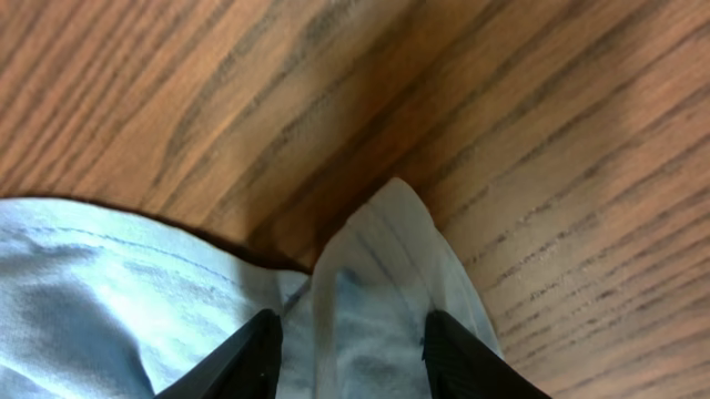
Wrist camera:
**Question:** is the cloth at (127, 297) left of the jaws
**Answer:** Yes

**Question:** How much more must the gripper move forward for its fingers to be level with the cloth? (in centimetres)
**Answer:** 1.0 centimeters

